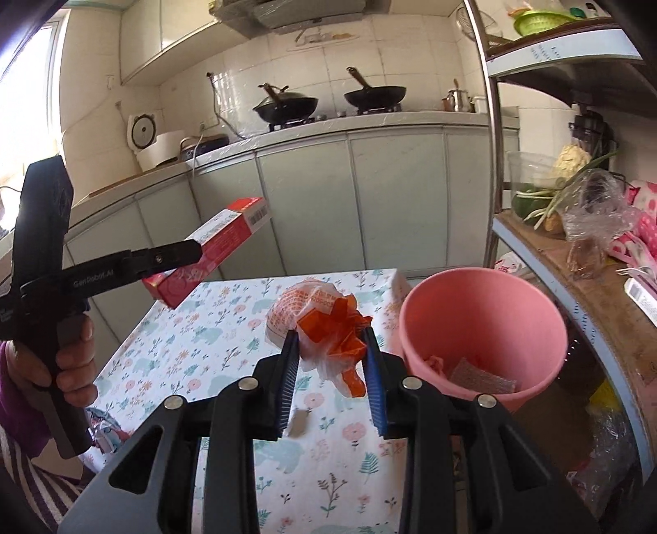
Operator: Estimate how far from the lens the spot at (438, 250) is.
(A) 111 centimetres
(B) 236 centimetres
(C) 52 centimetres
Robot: A
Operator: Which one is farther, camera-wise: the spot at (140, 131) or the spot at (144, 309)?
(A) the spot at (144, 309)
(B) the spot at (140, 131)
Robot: B
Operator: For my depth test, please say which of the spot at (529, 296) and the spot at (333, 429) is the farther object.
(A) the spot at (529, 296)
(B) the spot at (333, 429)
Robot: A
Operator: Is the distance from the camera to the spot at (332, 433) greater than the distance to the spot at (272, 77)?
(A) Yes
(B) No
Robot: B
